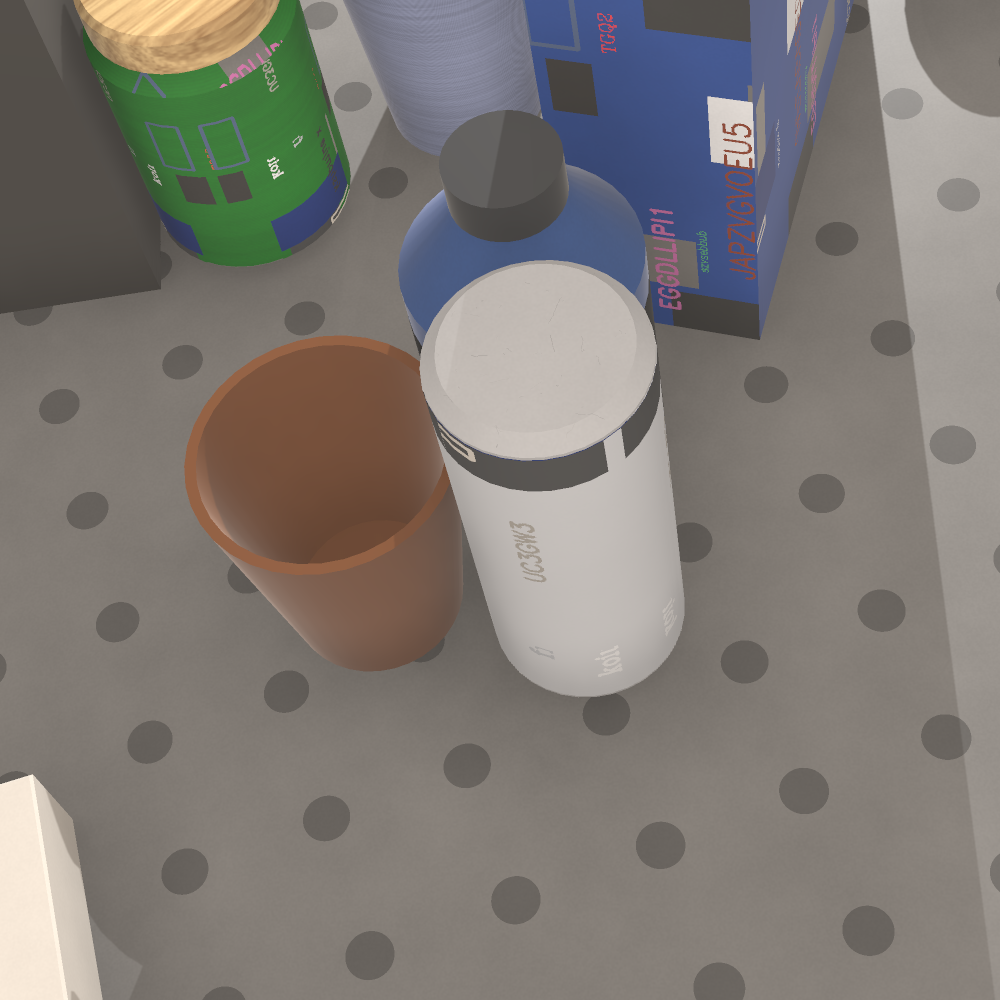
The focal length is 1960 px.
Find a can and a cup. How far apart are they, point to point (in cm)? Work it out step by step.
Can: at (560, 471), depth ≈ 43.0 cm
Cup: at (334, 492), depth ≈ 55.6 cm
Difference across the image ≈ 6.0 cm
Depth difference = 55.6 - 43.0 = 12.6 cm
Total distance = √(difference across the image² + depth difference²) = √(6.0² + 12.6²) = 14.0 cm
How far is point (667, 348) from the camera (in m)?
0.590
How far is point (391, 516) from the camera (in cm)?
56.6
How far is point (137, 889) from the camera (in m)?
0.526
